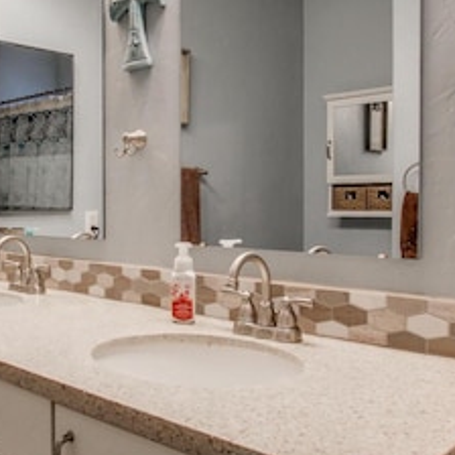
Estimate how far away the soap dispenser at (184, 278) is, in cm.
137.5
